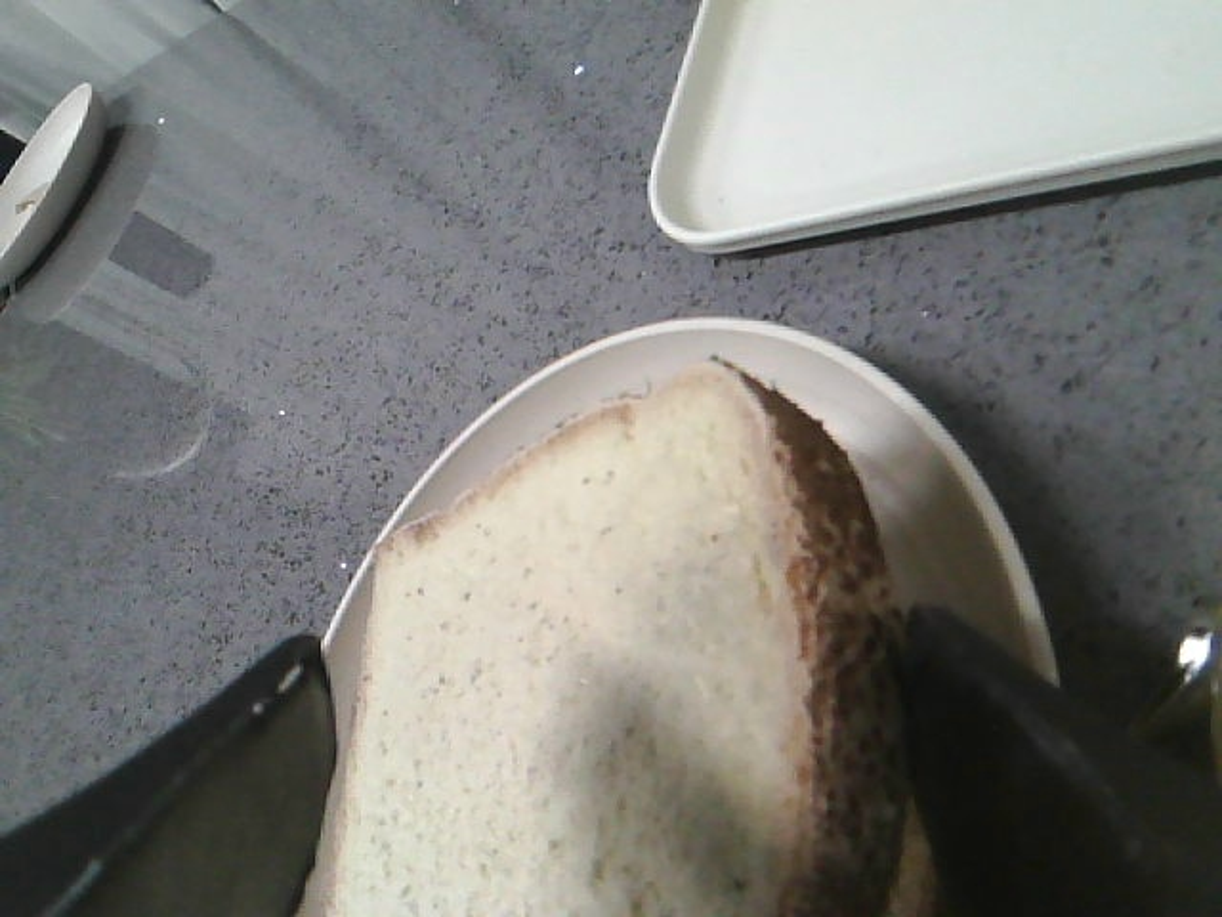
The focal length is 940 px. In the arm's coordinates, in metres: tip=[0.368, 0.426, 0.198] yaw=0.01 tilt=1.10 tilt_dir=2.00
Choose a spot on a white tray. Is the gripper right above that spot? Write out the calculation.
White tray: at (825, 115)
Going straight down, the gripper lands at: (674, 713)
Gap right in the image ≈ 0.010 m
Gap up in the image ≈ 0.185 m
Image right, in the arm's axes = (cos(yaw), sin(yaw)) = (cos(0.01), sin(0.01)) = (1.000, 0.010)
Image up, in the arm's axes = (-sin(yaw), cos(yaw)) = (-0.010, 1.000)
Move = gap right * image right + gap up * image up = 0.010 * (1.000, 0.010) + 0.185 * (-0.010, 1.000) = (0.008, 0.185) m
Target = tip + move = (0.368, 0.426) + (0.008, 0.185) = (0.376, 0.611) m
Distance to move = sqrt(0.008^2 + 0.185^2) = 0.185 m
Lined up (within 0.02 m)? 0.185 >= 0.02, so no
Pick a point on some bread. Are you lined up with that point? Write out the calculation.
Bread: at (631, 711)
Going straight down, the gripper lands at: (674, 713)
Gap right in the image ≈ -0.011 m
Gap up in the image ≈ 0.003 m
Image right, in the arm's axes = (cos(yaw), sin(yaw)) = (cos(0.01), sin(0.01)) = (1.000, 0.010)
Image up, in the arm's axes = (-sin(yaw), cos(yaw)) = (-0.010, 1.000)
Move = gap right * image right + gap up * image up = -0.011 * (1.000, 0.010) + 0.003 * (-0.010, 1.000) = (-0.011, 0.003) m
Target = tip + move = (0.368, 0.426) + (-0.011, 0.003) = (0.357, 0.429) m
Distance to move = sqrt((-0.011)^2 + 0.003^2) = 0.011 m
Lined up (within 0.02 m)? 0.011 < 0.02, so yes
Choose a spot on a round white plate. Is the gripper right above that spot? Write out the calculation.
Round white plate: at (948, 543)
Going straight down, the gripper lands at: (674, 713)
Gap right in the image ≈ 0.021 m
Gap up in the image ≈ 0.039 m
Image right, in the arm's axes = (cos(yaw), sin(yaw)) = (cos(0.01), sin(0.01)) = (1.000, 0.010)
Image up, in the arm's axes = (-sin(yaw), cos(yaw)) = (-0.010, 1.000)
Move = gap right * image right + gap up * image up = 0.021 * (1.000, 0.010) + 0.039 * (-0.010, 1.000) = (0.021, 0.039) m
Target = tip + move = (0.368, 0.426) + (0.021, 0.039) = (0.389, 0.465) m
Distance to move = sqrt(0.021^2 + 0.039^2) = 0.044 m
Lined up (within 0.02 m)? 0.044 >= 0.02, so no
